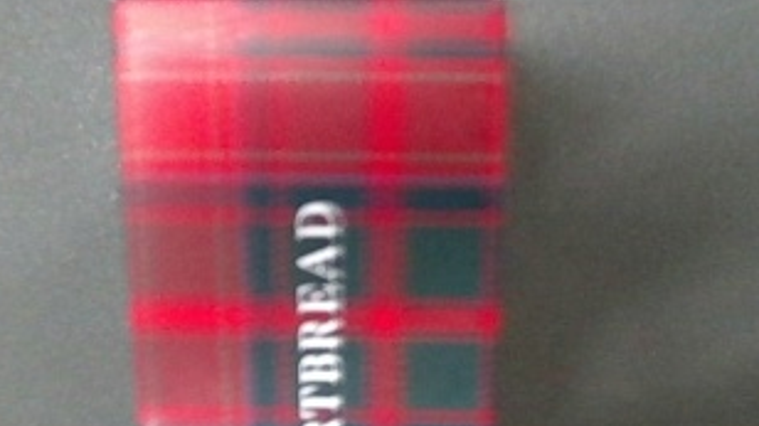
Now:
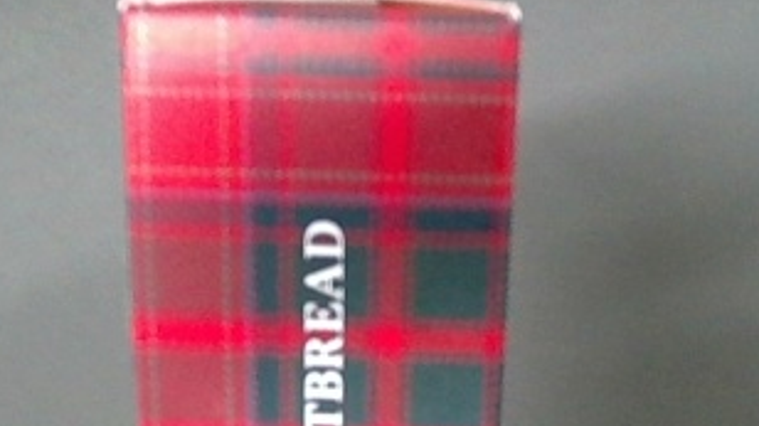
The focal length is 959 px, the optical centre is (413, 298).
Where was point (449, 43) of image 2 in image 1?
moved
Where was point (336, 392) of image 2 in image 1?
moved
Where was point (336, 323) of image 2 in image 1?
moved
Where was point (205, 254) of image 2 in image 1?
moved
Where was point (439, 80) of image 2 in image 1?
moved
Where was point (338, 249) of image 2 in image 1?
moved
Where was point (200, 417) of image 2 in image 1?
moved
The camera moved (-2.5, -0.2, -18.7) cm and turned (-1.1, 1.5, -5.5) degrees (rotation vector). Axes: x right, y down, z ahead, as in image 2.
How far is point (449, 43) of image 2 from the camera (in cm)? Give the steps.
Same point in image 1: it moved, so can't triangulate
Estimated depth: about 9.0 cm
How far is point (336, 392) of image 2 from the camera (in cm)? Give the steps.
Same point in image 1: it moved, so can't triangulate
Estimated depth: about 9.7 cm
